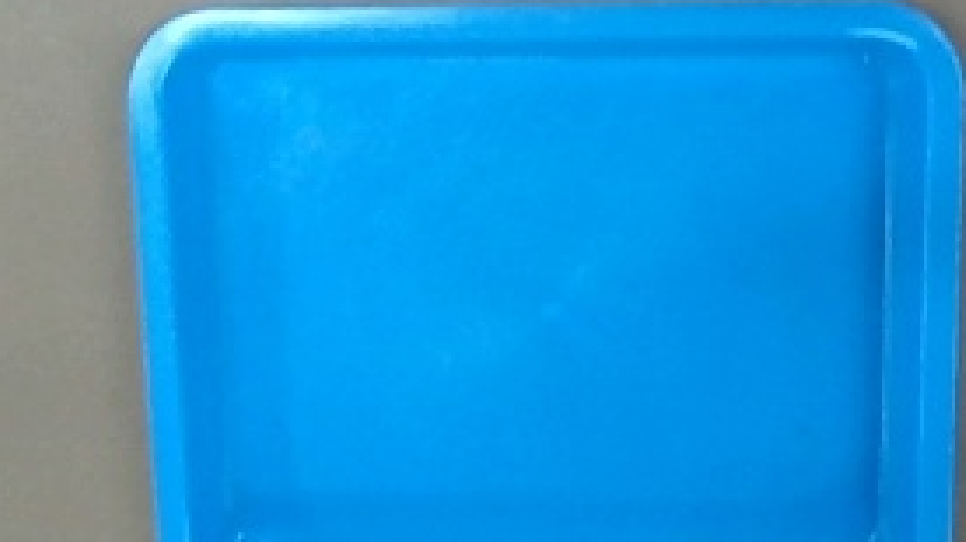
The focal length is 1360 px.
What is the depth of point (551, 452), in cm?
59.1
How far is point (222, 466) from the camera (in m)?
0.587
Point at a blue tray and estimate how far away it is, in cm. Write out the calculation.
Location: (554, 309)
Endpoints: (145, 318), (957, 318)
Apparent size = 957 - 145 = 812 px
Actual size ≈ 33.3 cm
Depth = focal length * actual size / apparent size = 1360 * 33.3 / 812 = 55.8 cm
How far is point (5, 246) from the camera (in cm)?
58.5
